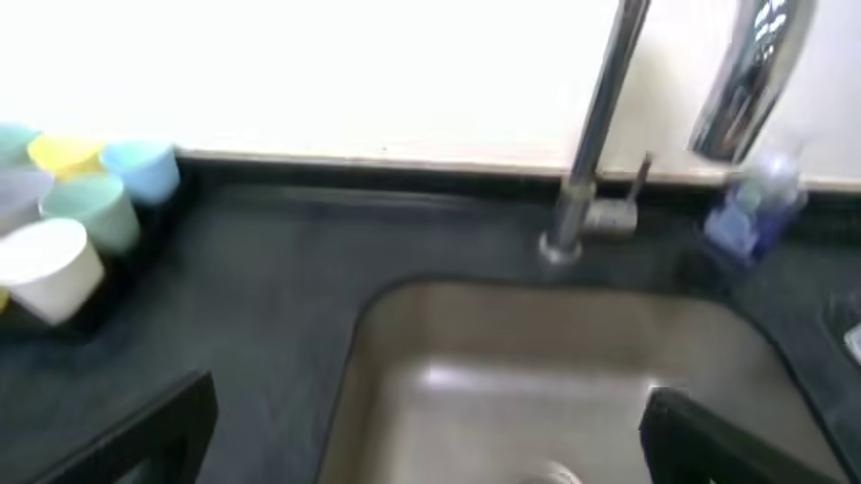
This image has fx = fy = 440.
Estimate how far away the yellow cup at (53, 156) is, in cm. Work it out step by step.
Real size ≈ 8.4 cm
Endpoints: (29, 154), (99, 162)
Size in pixels = √((99 - 29)² + (162 - 154)²) = 70 px
Distance from the camera = focal length · real size / size in pixels = 440 · 8.4 / 70 = 52.8 cm
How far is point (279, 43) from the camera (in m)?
0.480
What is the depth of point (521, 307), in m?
0.510
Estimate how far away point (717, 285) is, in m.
0.499
